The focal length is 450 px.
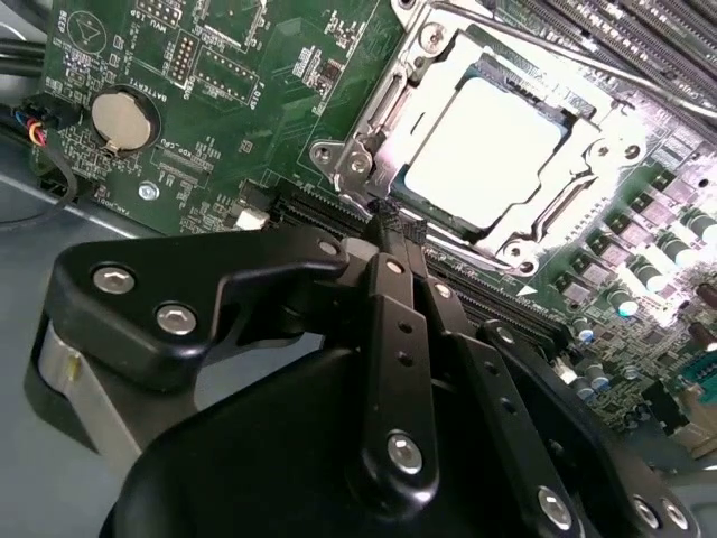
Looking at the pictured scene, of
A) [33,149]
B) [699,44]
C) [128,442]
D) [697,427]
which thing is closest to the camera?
[128,442]

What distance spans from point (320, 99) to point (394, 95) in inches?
1.01

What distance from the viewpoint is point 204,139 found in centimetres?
15.9

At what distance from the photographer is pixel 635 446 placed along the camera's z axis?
226 millimetres

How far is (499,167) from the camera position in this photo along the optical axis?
0.500 ft

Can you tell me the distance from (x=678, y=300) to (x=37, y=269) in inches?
9.68

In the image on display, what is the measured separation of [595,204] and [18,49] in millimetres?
216

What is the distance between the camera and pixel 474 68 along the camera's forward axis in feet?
0.452

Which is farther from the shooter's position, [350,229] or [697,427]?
[697,427]

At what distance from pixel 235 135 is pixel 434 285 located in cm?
8.9

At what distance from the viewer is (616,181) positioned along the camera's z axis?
0.161 metres

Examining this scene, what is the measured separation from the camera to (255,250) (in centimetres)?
9.8

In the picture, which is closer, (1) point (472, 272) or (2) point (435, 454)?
(2) point (435, 454)

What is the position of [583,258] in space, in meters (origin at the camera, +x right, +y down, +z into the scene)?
(0.091, -0.003, 0.178)

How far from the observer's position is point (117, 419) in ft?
0.211

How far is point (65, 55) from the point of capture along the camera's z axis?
14.6 cm

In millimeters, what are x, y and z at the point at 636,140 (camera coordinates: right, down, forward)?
(97, -44, 152)

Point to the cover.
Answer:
[410, 122]
